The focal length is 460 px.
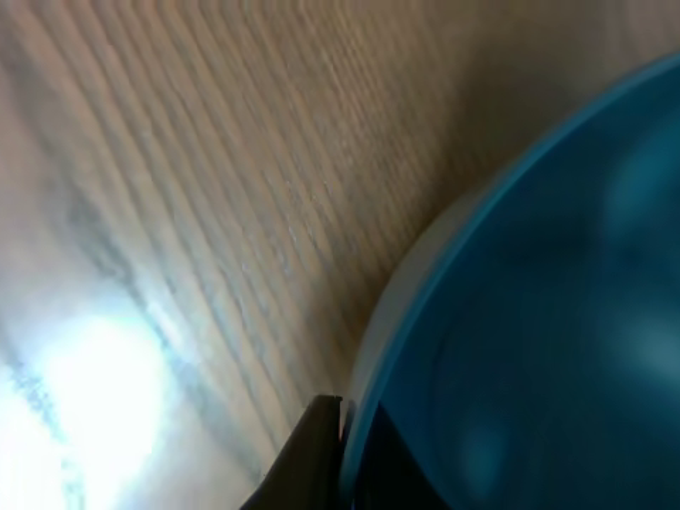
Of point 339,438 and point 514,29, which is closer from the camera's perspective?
point 339,438

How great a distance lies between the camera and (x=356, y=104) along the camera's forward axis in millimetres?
154

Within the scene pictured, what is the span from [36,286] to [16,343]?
0.061 ft

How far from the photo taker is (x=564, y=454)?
0.501 ft

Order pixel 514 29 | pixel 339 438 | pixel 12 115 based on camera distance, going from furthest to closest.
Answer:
1. pixel 514 29
2. pixel 12 115
3. pixel 339 438

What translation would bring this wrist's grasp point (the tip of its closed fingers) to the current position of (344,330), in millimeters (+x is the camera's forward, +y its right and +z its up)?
(60, 3, 8)

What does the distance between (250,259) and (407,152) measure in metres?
0.064

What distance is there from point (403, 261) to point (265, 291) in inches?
1.83

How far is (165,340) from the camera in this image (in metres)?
0.147

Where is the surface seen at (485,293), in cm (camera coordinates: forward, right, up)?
(14.5, 4.5, -1.2)

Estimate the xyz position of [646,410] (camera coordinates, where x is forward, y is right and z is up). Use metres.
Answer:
(0.154, 0.103, -0.052)

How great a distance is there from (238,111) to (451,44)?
76 millimetres

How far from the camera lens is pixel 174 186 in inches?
5.75

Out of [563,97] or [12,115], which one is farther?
[563,97]

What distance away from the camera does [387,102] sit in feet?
0.509

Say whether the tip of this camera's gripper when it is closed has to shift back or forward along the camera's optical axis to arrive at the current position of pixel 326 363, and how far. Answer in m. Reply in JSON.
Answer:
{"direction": "forward", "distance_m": 0.059}

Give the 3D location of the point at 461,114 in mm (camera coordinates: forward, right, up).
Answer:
(159, 42, 49)

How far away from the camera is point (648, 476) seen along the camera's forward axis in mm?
155

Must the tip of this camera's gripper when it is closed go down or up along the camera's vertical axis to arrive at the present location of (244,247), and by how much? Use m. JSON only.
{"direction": "up", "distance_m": 0.036}

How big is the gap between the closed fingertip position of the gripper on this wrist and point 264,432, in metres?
0.066

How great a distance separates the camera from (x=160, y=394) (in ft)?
0.482

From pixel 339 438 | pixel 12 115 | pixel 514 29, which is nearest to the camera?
pixel 339 438

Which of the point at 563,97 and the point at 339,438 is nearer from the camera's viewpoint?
the point at 339,438

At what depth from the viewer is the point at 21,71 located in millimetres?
139

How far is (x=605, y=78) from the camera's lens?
16.6 cm

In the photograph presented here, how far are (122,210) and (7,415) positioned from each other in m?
0.073

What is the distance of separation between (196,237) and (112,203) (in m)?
0.028
